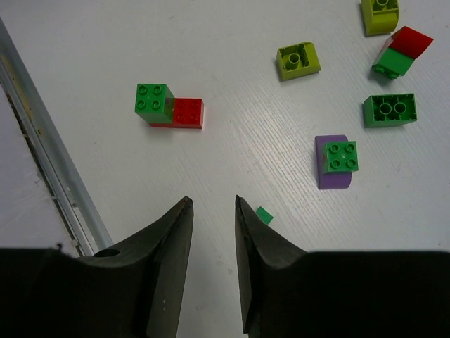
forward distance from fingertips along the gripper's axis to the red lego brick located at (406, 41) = 21 cm
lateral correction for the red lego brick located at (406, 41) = right 19 cm
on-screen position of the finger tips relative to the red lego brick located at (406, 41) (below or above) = below
